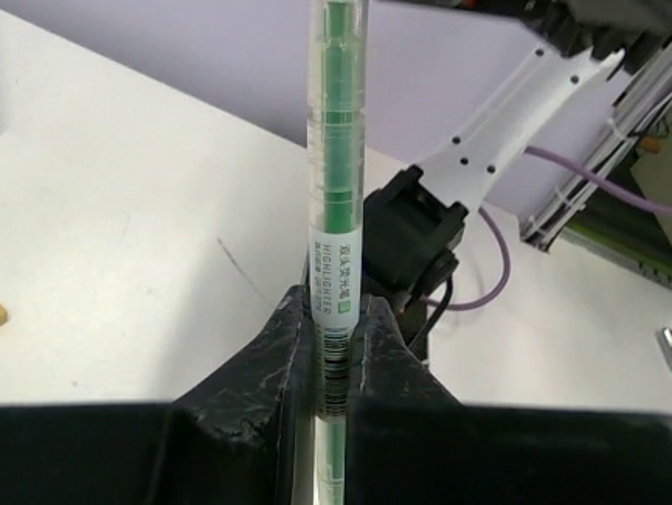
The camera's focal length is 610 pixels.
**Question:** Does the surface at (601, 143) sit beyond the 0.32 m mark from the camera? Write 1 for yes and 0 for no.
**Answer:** 1

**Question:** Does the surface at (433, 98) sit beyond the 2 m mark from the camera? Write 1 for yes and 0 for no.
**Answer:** 0

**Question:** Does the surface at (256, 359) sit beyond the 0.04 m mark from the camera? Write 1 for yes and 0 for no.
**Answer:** 1

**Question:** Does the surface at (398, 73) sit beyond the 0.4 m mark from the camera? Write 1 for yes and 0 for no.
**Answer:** 1

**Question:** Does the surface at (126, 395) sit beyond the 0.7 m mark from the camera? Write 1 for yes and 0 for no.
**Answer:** 0

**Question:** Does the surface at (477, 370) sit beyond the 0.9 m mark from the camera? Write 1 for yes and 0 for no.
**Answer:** 0

